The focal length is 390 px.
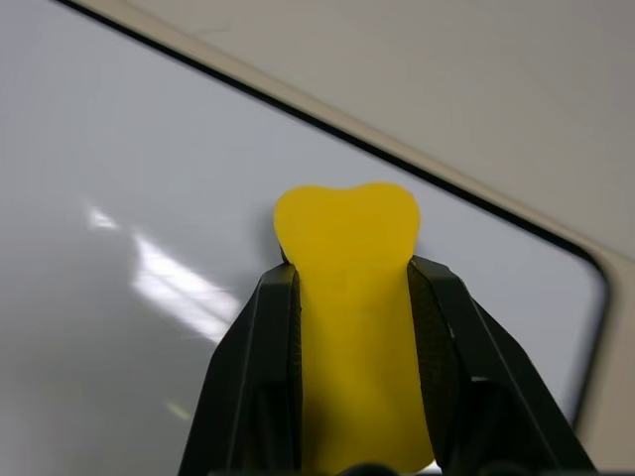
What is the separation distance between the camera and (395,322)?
9.1 cm

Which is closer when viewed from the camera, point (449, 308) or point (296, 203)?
point (449, 308)

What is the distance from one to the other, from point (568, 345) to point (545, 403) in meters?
0.054

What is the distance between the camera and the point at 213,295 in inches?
4.40

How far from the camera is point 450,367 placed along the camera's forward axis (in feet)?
0.218

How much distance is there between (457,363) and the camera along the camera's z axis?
64 mm

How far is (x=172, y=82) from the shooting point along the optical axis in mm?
129

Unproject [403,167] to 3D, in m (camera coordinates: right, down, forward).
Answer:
(0.030, -0.023, 0.129)

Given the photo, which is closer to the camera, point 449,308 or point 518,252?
point 449,308

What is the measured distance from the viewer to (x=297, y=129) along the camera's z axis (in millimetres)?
127

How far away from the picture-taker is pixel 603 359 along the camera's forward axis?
0.343 ft

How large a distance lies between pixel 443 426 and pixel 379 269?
1.48 inches

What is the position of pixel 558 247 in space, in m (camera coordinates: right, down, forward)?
(0.074, 0.003, 0.117)

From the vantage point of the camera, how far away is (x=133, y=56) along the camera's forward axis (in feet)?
0.430

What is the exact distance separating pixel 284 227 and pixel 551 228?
0.087 metres

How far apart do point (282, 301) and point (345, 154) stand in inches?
2.56

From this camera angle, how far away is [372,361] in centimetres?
8.9

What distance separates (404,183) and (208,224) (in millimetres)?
61

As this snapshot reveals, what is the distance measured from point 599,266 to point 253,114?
11.6 centimetres

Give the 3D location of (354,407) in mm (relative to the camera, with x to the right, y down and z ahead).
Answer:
(9, 37, 86)
